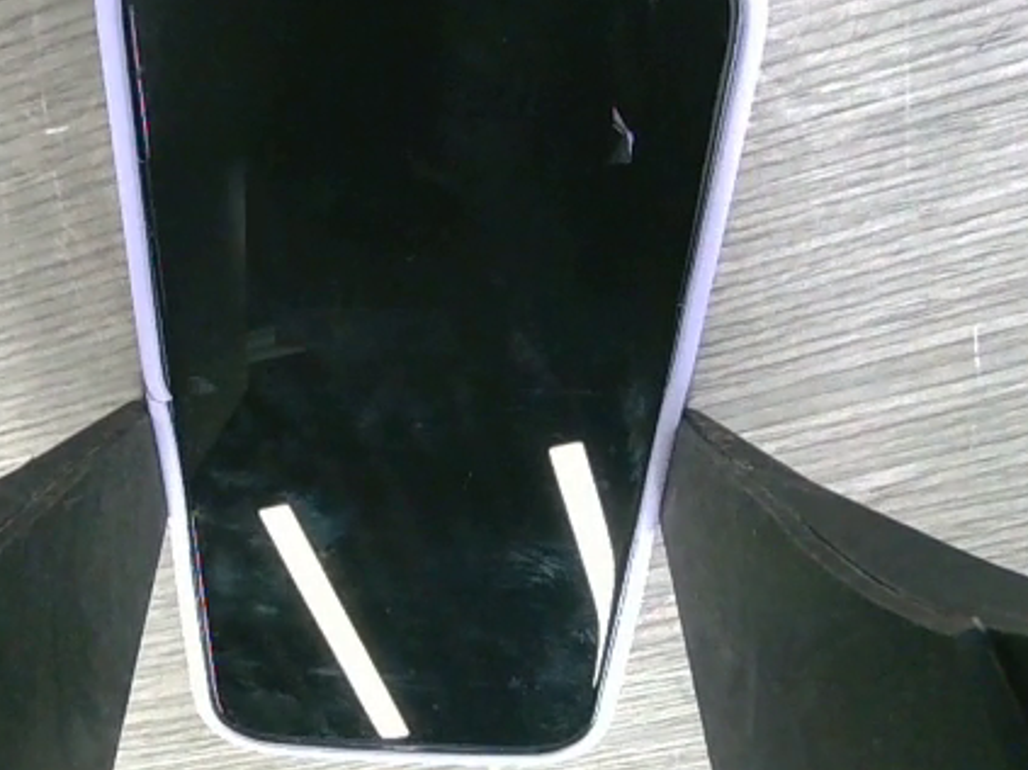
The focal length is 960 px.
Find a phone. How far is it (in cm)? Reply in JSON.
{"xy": [424, 292], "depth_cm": 12.6}
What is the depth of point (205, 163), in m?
0.117
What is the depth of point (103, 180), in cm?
12.9
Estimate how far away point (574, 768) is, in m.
0.199
